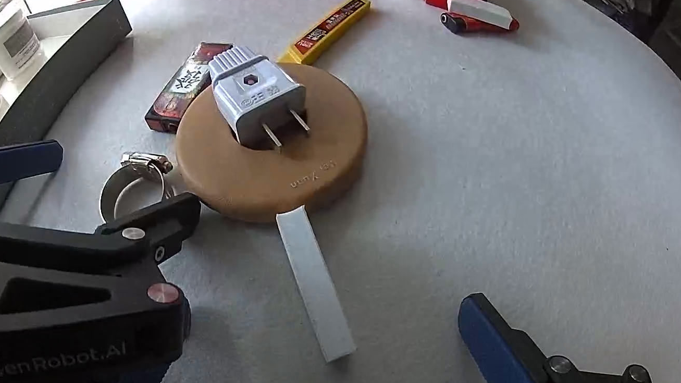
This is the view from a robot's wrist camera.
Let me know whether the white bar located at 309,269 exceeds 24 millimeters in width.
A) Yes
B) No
B) No
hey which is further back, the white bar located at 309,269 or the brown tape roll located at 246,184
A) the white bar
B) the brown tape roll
B) the brown tape roll
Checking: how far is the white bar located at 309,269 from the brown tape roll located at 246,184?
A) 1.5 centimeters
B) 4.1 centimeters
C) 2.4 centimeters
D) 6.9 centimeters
B) 4.1 centimeters
